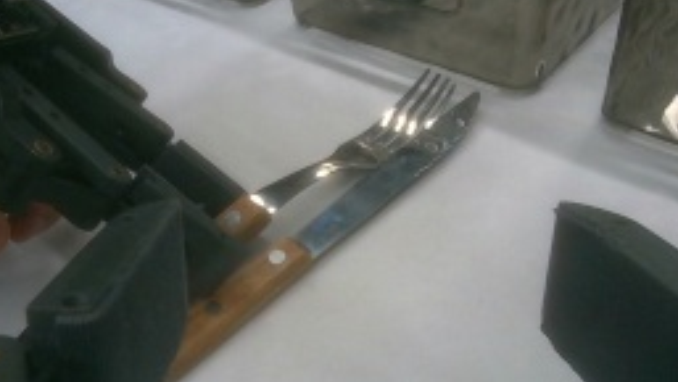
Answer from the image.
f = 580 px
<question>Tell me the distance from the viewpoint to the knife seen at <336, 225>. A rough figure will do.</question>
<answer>About 0.21 meters</answer>
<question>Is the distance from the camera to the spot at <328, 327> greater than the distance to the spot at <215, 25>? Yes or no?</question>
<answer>No</answer>
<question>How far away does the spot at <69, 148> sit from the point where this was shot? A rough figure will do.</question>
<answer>About 0.15 meters</answer>
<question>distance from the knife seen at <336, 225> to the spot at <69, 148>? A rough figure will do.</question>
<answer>About 0.09 meters</answer>
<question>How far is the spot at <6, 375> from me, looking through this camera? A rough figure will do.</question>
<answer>About 0.06 meters</answer>
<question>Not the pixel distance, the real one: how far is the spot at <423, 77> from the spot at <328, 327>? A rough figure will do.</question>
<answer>About 0.13 meters</answer>
